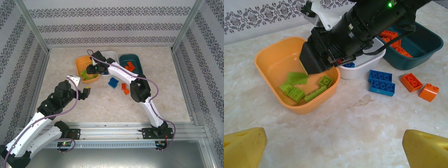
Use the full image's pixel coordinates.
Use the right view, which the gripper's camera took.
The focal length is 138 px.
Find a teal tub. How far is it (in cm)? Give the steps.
Pixel: (423, 46)
Opposite edges: (393, 66), (432, 31)
Size in pixels = √((432 − 393)² + (66 − 31)²) = 52 px
True size ≈ 16.6 cm
Distance from the camera = focal length × true size ÷ size in pixels = 138 × 16.6 ÷ 52 = 44.1 cm
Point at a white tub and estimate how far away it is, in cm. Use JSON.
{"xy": [360, 71], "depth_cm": 38.4}
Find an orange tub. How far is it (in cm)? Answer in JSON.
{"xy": [277, 59], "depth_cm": 44.6}
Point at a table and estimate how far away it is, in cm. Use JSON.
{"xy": [329, 133], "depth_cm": 32.6}
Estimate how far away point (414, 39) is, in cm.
48.5
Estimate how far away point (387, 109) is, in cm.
35.5
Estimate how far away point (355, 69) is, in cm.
35.4
